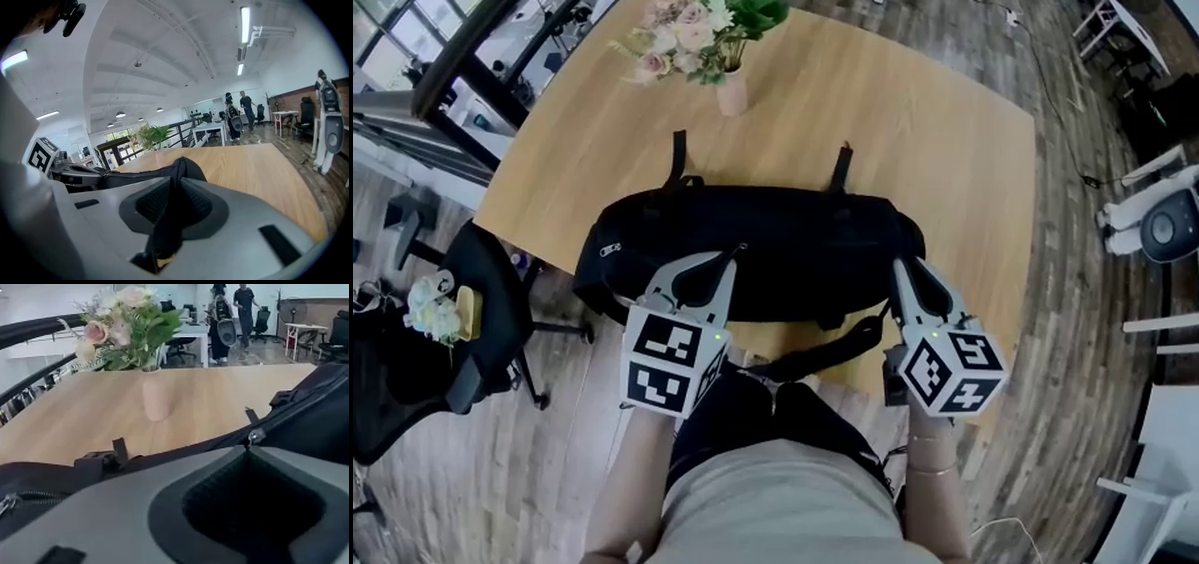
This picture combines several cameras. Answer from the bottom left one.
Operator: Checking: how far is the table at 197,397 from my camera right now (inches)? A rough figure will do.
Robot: I'd say 21 in.
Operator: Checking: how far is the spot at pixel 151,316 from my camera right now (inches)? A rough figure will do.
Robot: I'd say 12 in.
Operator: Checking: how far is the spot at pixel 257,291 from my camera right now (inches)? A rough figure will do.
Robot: I'd say 144 in.
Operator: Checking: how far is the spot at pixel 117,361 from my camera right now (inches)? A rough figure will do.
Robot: I'd say 13 in.
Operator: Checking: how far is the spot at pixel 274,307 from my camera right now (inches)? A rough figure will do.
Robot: I'd say 148 in.
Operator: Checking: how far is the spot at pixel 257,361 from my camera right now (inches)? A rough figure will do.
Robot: I'd say 112 in.
